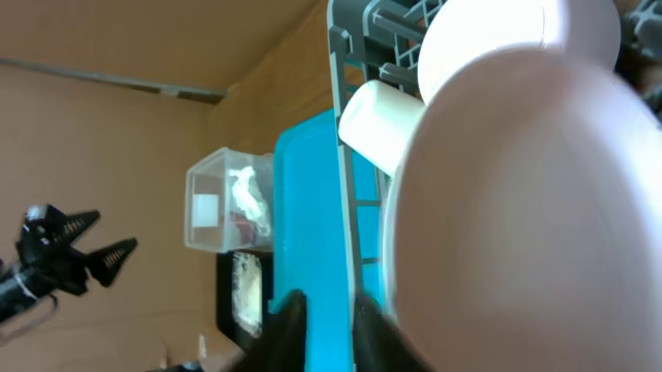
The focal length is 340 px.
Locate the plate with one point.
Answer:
(517, 208)

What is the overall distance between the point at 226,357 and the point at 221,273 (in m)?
0.205

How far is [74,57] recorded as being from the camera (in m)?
0.776

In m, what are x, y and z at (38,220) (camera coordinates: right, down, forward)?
(-0.373, 0.046, 0.428)

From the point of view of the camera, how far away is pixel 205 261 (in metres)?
1.068

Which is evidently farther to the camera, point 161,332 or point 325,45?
point 161,332

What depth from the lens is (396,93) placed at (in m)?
0.268

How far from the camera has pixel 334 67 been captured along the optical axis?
325 mm

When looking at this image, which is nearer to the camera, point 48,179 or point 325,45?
point 325,45

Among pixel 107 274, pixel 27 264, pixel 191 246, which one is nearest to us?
pixel 27 264

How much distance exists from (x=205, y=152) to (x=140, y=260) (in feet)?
1.257

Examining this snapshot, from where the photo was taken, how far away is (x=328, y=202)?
497 mm

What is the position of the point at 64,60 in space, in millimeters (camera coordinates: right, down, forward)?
(-628, -296, 792)

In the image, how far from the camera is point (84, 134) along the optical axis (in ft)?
3.099

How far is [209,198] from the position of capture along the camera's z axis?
2.785 ft

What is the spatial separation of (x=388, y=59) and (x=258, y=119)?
458mm

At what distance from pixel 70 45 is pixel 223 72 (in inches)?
12.78

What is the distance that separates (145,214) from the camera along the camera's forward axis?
101.1 cm
